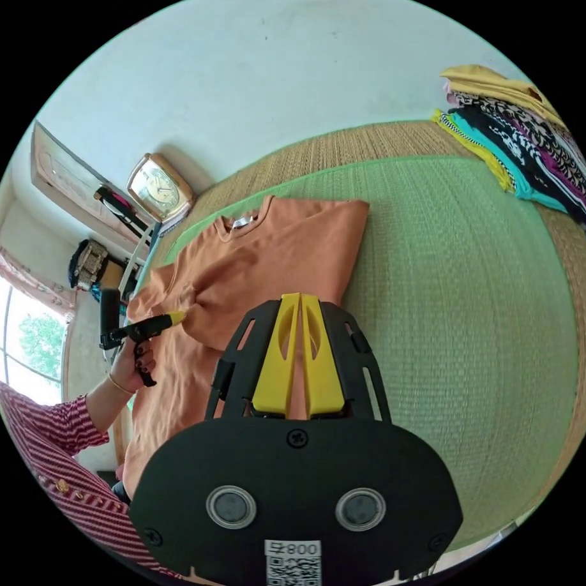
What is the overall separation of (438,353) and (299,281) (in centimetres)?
20.5

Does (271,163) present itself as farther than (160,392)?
Yes

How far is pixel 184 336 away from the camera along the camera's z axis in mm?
357

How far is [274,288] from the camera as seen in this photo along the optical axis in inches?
11.12

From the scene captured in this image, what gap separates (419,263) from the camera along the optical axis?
197 millimetres

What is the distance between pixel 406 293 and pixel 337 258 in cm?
10.0

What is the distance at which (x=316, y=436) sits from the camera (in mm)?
43

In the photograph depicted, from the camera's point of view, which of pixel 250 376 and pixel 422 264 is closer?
pixel 250 376

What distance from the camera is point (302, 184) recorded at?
378mm

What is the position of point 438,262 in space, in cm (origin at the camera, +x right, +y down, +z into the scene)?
(18.9, -4.3, 18.5)

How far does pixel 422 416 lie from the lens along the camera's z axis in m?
0.13

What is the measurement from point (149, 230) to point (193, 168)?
1.735 ft

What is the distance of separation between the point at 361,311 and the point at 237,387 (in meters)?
0.18

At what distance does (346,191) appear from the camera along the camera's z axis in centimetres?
30.6

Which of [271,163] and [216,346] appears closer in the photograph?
[216,346]

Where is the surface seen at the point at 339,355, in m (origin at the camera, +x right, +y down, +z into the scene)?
(0.021, 0.028, 0.075)

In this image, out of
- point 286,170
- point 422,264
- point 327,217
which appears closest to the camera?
point 422,264

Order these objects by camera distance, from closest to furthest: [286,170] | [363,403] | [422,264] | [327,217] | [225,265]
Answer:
[363,403] → [422,264] → [327,217] → [225,265] → [286,170]

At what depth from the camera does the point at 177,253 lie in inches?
23.18

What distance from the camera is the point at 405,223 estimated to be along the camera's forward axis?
0.23 metres

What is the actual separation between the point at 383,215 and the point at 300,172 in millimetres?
278

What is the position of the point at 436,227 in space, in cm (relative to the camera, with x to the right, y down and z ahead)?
(20.9, -9.8, 19.9)

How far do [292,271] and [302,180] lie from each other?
262mm
